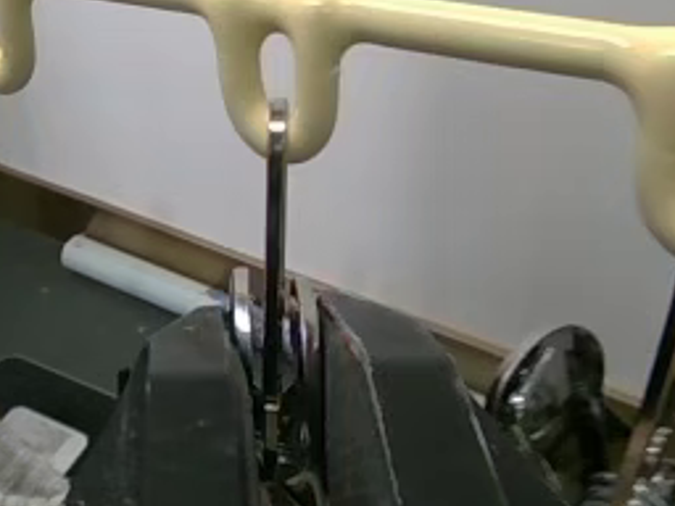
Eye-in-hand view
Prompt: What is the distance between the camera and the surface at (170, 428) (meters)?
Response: Around 0.074 m.

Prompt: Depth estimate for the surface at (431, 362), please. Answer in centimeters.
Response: Around 8.5 cm.

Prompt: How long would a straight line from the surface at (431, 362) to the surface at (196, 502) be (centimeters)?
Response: Around 2.5 cm.

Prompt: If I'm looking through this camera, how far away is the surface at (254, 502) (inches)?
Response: Around 2.7 in.

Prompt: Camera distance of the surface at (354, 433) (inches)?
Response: Around 3.2 in.

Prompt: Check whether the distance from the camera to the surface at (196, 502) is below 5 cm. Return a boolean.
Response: False

